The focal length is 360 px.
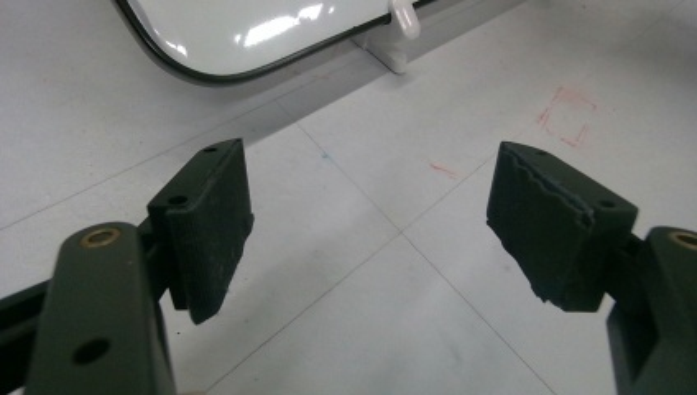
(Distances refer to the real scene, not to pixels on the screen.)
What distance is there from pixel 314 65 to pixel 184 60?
0.270 feet

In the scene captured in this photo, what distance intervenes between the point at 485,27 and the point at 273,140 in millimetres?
173

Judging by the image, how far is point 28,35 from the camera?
18.1cm

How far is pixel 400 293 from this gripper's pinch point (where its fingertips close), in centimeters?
5.4

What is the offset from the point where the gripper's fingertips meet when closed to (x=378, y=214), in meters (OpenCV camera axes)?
(0.008, 0.012, 0.047)

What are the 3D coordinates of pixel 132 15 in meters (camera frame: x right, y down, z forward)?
(-0.075, -0.063, 0.122)

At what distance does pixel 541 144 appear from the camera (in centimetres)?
19.3

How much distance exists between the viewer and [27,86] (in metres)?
0.164

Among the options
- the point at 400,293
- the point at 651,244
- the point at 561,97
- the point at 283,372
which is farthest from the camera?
the point at 561,97

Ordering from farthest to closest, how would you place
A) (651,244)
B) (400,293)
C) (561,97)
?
(561,97) > (400,293) > (651,244)

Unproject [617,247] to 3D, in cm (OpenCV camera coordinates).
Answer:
(5.5, 1.0, 7.3)

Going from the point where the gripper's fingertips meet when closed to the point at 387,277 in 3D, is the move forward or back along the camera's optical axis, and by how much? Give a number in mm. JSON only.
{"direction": "forward", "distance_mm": 33}

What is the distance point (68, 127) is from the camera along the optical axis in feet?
0.512

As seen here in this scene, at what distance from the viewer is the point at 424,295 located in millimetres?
139

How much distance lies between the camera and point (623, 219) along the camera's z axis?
0.070 m

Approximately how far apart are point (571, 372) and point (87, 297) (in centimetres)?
15.3

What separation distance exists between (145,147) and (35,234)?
2.01 inches

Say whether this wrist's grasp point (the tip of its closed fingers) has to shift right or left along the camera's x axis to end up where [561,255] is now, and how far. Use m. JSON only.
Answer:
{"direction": "right", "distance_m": 0.042}

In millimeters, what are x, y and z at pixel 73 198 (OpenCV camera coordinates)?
(-108, 0, 139)

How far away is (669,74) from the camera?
0.804 ft

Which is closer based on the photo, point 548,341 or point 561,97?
point 548,341

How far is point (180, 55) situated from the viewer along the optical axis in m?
0.131

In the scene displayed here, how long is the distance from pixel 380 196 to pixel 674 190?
0.163m

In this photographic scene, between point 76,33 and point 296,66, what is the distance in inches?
4.56

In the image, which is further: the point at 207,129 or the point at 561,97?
the point at 561,97

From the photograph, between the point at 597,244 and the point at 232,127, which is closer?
the point at 597,244

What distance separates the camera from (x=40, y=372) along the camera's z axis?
46 mm
